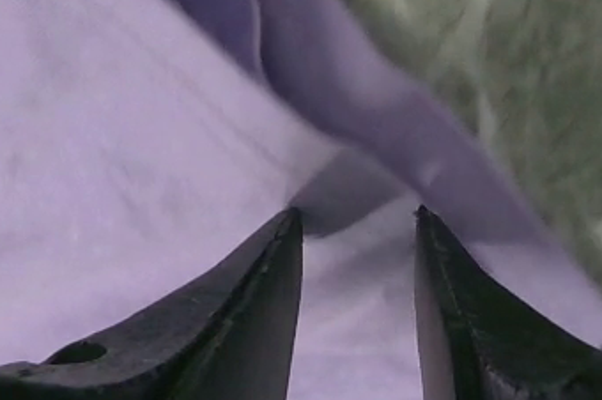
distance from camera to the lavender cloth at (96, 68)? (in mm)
145 millimeters

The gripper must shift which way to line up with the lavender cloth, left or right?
left

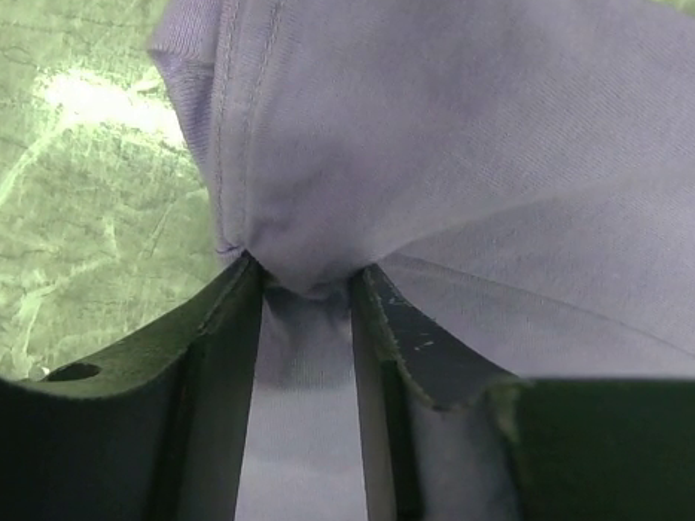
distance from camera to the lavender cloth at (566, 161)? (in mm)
142 millimeters

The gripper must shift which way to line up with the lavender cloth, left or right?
right

